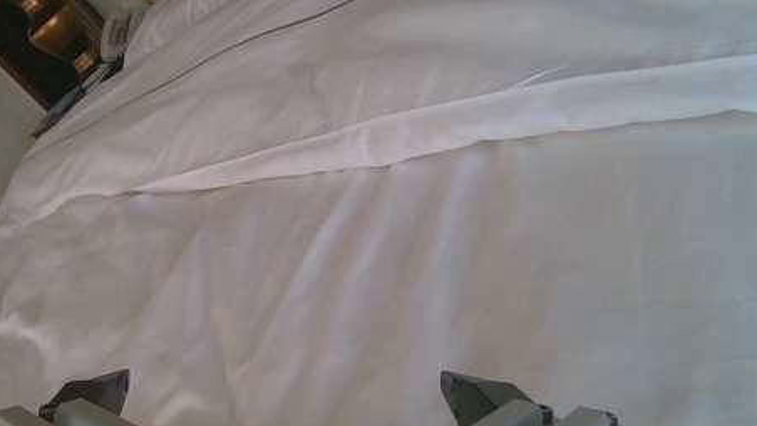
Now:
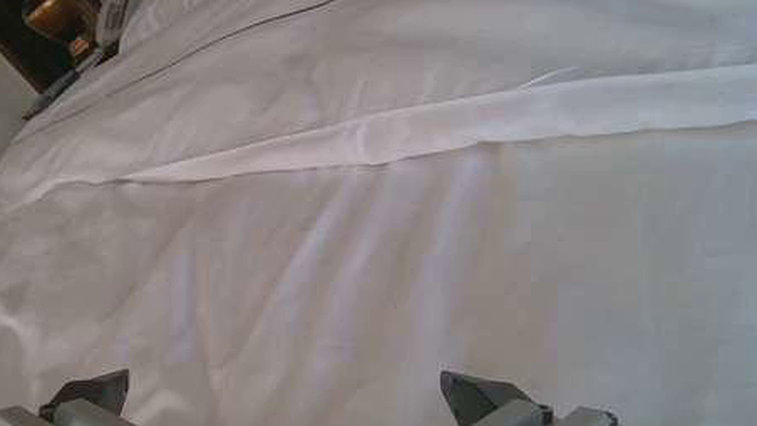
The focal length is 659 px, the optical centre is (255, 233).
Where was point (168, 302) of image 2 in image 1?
[183, 308]
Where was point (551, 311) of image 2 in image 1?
[551, 299]
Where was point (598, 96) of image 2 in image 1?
[589, 93]
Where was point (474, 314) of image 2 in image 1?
[478, 305]
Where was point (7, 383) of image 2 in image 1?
[29, 392]
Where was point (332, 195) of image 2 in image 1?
[338, 198]
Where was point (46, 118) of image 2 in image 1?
[55, 134]
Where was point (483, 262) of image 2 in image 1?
[485, 256]
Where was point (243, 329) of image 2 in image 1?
[257, 330]
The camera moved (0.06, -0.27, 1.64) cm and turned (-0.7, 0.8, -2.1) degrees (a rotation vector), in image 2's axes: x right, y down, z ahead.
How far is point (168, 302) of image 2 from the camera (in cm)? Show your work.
In image 1: (183, 308)
Lens distortion: small
With the camera's turn undone = (183, 308) rotated by (0.7, -0.8, 2.1) degrees = (171, 297)
Parallax in y = 297 - 302 = -5 px, too small to triangulate
Estimated depth: about 50.9 cm
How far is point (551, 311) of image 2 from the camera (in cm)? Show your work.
In image 1: (551, 299)
Lens distortion: small
With the camera's turn undone = (551, 299) rotated by (0.7, -0.8, 2.1) degrees = (537, 301)
Parallax in x = 537 - 551 = -14 px
Pixels from centre = 537 - 255 = 282 px
Depth = (focal length * move right - pixels from centre * move ahead) / parallax = (659 * 0.06 - 282 * 1.64) / (-14) = (39.54 - 462.48) / (-14) = -422.94 / (-14) = 30.2 cm
